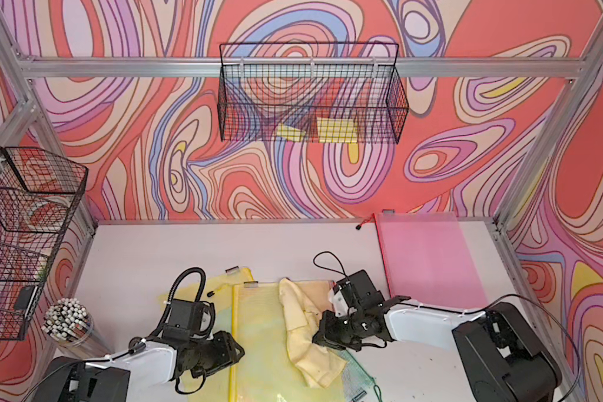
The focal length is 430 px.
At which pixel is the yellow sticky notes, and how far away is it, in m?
(344, 132), 0.846 m
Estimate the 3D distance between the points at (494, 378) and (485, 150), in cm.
77.0
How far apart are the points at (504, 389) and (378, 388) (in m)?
0.418
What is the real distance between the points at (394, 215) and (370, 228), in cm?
8.9
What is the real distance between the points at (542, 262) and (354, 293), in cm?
59.5
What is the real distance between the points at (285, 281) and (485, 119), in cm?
61.7
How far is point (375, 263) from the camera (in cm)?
114.5
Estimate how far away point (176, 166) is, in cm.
113.3
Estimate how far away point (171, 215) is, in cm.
125.1
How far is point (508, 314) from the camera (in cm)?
56.0
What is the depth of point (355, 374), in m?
0.931
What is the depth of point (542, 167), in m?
1.092
